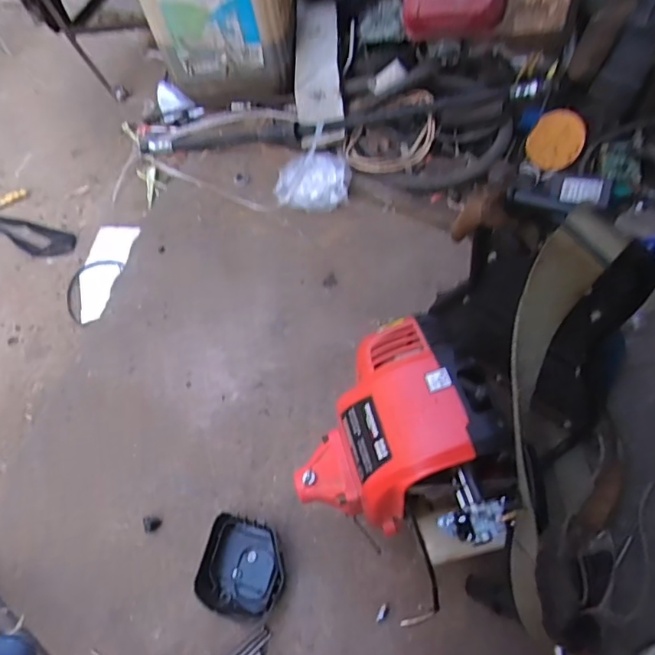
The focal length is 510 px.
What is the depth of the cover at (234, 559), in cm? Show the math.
Edge pixels: (239, 515), (240, 618)
True size ≈ 13.7 cm
Size in pixels = √((240 - 239)² + (618 - 515)²) = 103 px
Distance from the camera = focal length × true size / size in pixels = 510 × 13.7 / 103 = 67.8 cm
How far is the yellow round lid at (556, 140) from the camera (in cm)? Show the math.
Edge pixels: (556, 109), (555, 171)
True size ≈ 11.9 cm
Size in pixels = √((556 - 555)² + (171 - 109)²) = 62 px
Distance from the camera = focal length × true size / size in pixels = 510 × 11.9 / 62 = 97.9 cm
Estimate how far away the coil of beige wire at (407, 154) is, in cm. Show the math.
Edge pixels: (344, 155), (433, 99)
True size ≈ 20.4 cm
Size in pixels = √((433 - 344)² + (155 - 99)²) = 105 px
Distance from the camera = focal length × true size / size in pixels = 510 × 20.4 / 105 = 99.1 cm
